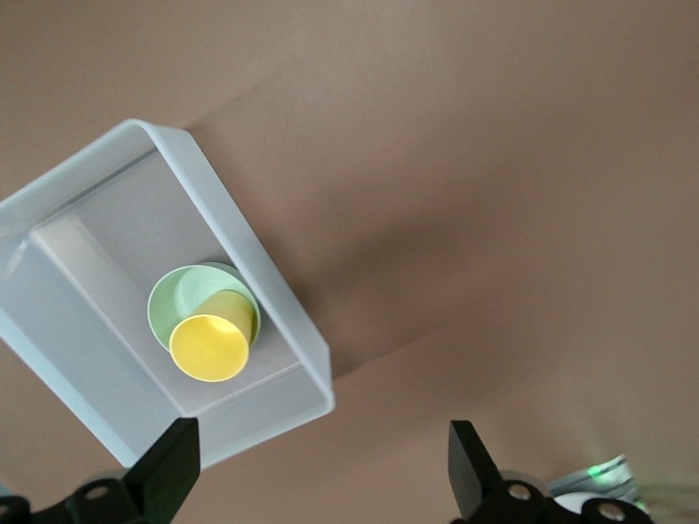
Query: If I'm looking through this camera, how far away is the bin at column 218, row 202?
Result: 409 millimetres.
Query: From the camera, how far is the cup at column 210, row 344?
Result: 444 millimetres.
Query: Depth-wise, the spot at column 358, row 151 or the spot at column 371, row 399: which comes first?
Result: The spot at column 358, row 151.
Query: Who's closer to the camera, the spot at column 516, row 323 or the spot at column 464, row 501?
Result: The spot at column 464, row 501.
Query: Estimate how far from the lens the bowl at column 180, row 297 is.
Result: 502 millimetres.
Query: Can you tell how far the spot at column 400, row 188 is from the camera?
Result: 453 millimetres.
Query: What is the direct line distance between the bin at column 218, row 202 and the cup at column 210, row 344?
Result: 150 millimetres.
